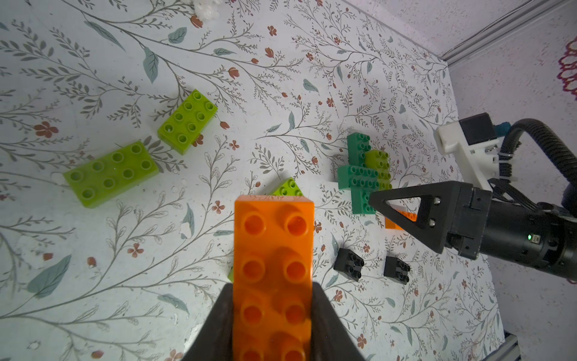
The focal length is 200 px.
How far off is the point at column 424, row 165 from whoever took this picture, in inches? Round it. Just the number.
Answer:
18
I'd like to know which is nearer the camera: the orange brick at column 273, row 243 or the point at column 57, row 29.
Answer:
orange brick at column 273, row 243
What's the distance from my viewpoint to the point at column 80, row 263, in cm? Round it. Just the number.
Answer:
17
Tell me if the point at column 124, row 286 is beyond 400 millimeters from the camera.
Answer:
no
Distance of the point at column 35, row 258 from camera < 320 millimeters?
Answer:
yes
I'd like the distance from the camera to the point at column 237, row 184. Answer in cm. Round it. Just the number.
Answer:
25
